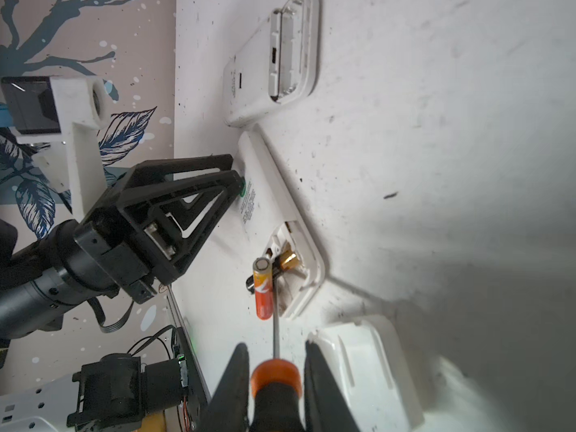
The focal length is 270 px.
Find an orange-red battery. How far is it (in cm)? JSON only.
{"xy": [261, 266], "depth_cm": 15.4}
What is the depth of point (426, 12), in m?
0.095
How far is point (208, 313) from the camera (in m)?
0.359
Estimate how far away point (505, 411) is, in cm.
7.6
